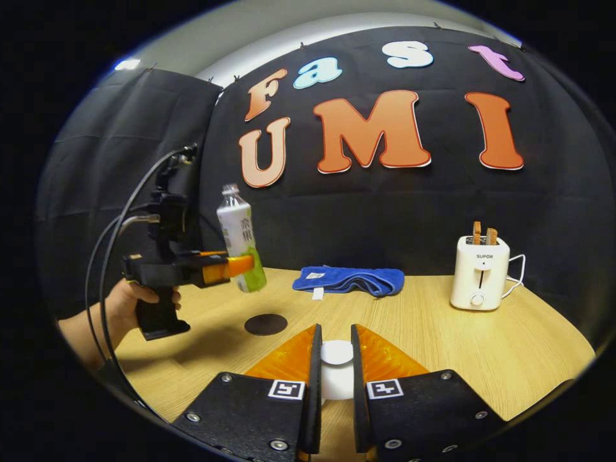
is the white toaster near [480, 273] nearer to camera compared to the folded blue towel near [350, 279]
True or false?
True

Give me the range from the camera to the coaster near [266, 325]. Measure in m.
Approx. 0.372 m

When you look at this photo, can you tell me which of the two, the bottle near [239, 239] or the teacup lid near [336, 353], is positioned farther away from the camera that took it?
The bottle

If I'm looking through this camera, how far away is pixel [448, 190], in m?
Approx. 0.426 m

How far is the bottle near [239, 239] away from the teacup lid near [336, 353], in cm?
Approx. 23.9 cm

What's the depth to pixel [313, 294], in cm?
Approx. 53.1 cm

